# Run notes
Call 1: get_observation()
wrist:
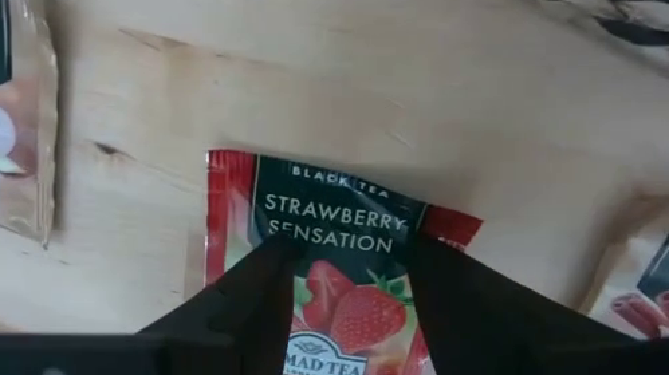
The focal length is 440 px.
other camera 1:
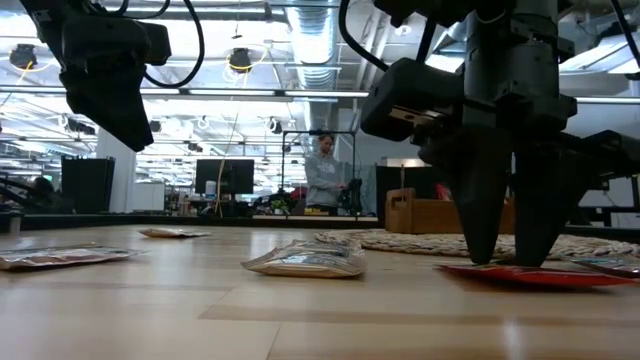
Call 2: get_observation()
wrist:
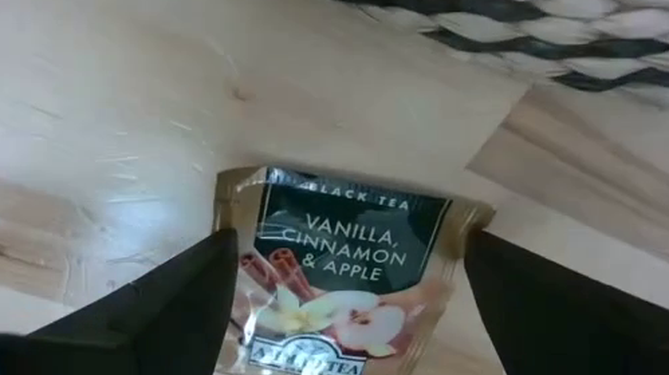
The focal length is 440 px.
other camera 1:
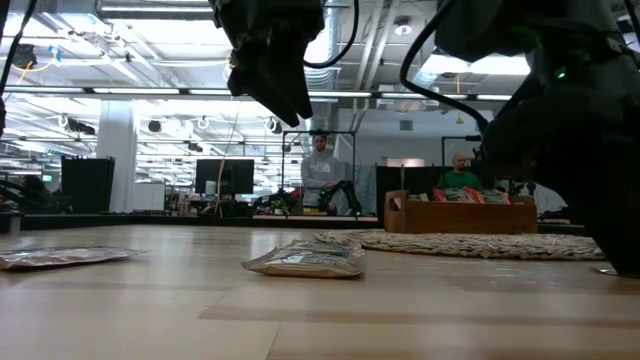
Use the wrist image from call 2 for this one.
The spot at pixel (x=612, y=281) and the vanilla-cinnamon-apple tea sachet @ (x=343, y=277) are 7cm apart.
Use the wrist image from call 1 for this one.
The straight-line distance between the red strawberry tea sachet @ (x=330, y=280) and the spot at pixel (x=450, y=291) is 3cm.
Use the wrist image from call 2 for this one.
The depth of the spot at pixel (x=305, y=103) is 9cm.
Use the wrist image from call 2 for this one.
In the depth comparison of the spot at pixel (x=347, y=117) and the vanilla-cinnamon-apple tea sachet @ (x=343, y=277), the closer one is the spot at pixel (x=347, y=117).
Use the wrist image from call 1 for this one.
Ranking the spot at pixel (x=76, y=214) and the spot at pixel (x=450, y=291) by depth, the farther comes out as the spot at pixel (x=76, y=214).
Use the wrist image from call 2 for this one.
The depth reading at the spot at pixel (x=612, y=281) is 12cm.
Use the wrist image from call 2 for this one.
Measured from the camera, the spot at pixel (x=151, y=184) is 10cm away.
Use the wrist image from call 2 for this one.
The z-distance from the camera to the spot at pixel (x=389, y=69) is 8cm.
